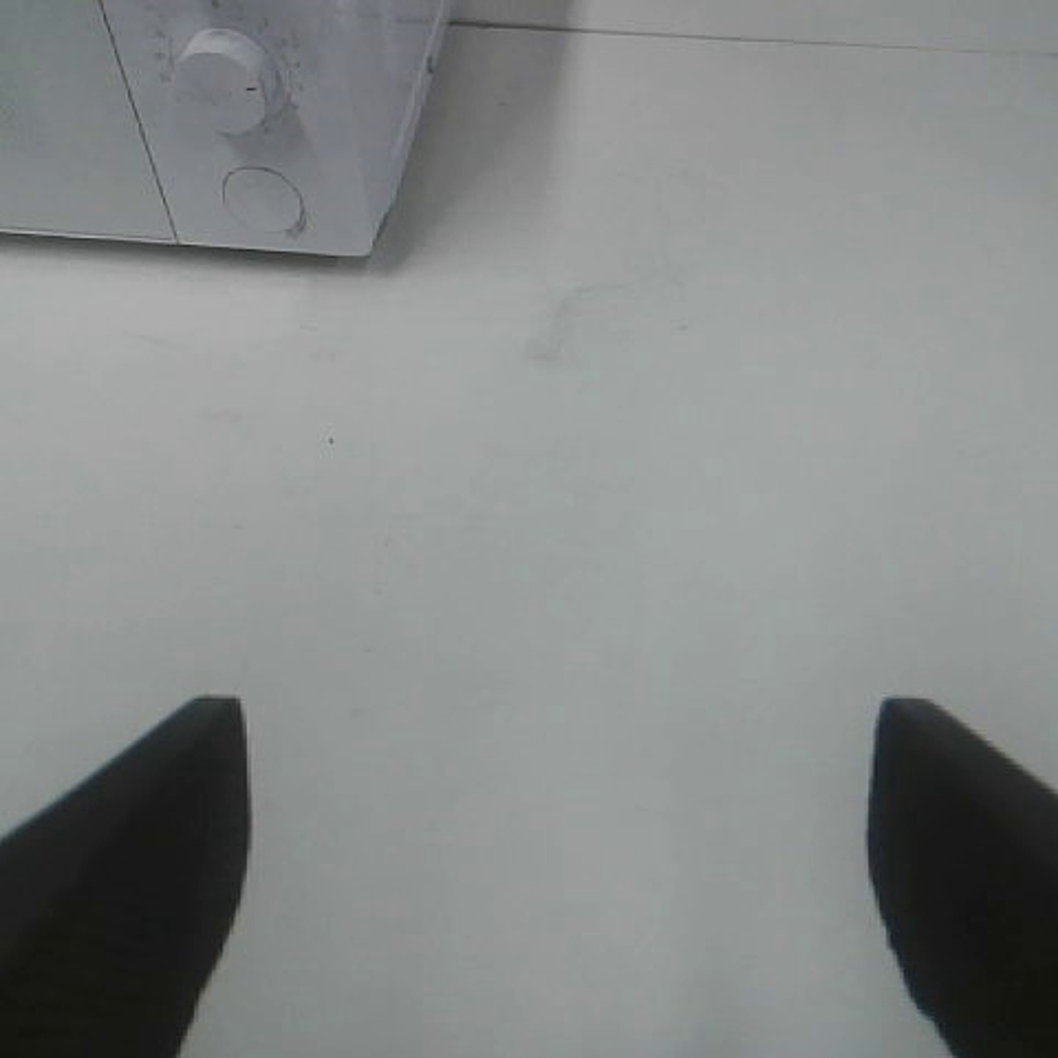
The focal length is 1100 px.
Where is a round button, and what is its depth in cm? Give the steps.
Pixel: (228, 89)
Edges: (175, 81), (281, 81)
Size in pixels = 281 − 175 = 106 px
Physical size ≈ 4.0 cm
Depth = focal length × physical size ÷ size in pixels = 1100 × 4.0 ÷ 106 = 41.5 cm
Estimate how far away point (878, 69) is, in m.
0.665
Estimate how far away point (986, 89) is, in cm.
65.5
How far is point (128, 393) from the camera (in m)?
0.483
